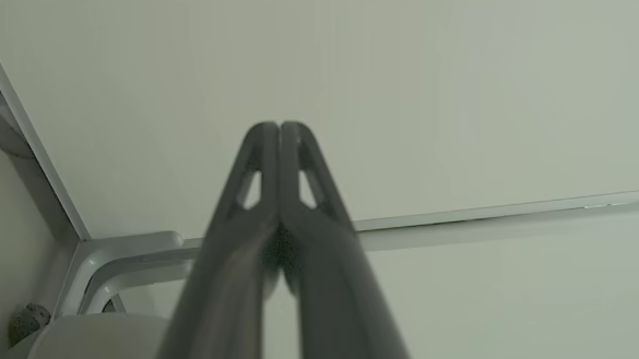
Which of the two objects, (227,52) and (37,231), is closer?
(227,52)

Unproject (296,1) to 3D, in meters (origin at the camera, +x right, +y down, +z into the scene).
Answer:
(-0.029, -0.228, 0.656)

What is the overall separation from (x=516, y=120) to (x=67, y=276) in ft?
2.61

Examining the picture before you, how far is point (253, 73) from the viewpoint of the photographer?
2.361 feet

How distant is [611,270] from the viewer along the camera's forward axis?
3.166 ft

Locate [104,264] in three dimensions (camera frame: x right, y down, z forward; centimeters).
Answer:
(-38.5, 15.1, 96.1)

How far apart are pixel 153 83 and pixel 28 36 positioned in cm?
17.5

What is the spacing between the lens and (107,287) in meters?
0.95

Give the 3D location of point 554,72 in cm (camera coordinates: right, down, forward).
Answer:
(32.4, -14.9, 73.6)

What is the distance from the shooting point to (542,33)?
69.7 centimetres

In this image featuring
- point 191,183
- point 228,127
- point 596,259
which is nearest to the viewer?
point 228,127

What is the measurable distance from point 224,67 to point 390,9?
23.6cm

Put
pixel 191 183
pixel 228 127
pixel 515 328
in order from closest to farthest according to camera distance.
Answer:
pixel 228 127 → pixel 191 183 → pixel 515 328

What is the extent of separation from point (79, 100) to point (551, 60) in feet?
2.17

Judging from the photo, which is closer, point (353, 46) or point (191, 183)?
point (353, 46)

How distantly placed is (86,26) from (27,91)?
0.478 feet

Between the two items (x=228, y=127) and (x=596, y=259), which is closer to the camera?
(x=228, y=127)

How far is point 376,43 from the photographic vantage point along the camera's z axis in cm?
69.8

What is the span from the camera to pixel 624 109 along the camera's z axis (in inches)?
30.56

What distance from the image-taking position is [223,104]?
2.461 feet

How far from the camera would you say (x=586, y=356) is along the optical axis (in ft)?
3.64

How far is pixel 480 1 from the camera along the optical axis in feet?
2.19

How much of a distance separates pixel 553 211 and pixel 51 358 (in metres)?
0.78
